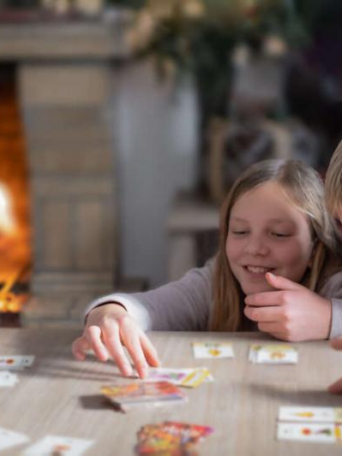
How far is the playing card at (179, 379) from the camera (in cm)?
139.7
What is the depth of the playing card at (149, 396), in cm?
129.3
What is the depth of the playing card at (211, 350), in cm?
153.1
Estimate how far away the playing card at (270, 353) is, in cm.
151.0
